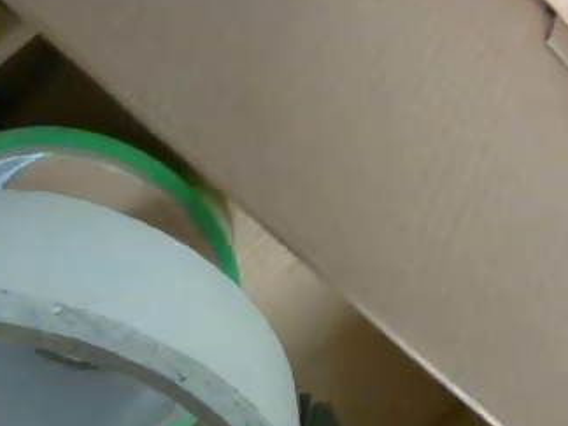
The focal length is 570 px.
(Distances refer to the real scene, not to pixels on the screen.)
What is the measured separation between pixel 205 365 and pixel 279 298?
133 mm

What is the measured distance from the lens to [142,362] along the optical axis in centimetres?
6.5

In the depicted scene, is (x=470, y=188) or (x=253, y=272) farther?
(x=253, y=272)

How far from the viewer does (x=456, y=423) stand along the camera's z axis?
206 millimetres

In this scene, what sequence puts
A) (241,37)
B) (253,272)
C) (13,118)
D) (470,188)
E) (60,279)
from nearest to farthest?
(60,279) < (241,37) < (470,188) < (13,118) < (253,272)

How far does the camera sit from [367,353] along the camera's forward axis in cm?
20.6

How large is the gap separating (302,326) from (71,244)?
14.0 centimetres

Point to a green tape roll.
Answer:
(62, 146)

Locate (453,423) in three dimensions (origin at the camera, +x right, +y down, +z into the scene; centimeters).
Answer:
(6.2, 7.7, 20.7)

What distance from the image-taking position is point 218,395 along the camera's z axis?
0.07 metres

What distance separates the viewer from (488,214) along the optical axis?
127mm

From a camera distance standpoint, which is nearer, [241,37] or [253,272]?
[241,37]

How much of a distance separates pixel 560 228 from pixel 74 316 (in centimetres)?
11.9

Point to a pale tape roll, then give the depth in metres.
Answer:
(27, 284), 0.062 metres

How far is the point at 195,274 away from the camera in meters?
0.08

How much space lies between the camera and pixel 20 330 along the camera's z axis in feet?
0.20

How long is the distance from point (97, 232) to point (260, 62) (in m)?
0.05

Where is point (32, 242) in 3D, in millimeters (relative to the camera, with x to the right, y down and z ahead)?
(-30, 4, 68)

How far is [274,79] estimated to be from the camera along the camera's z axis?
10.7 centimetres
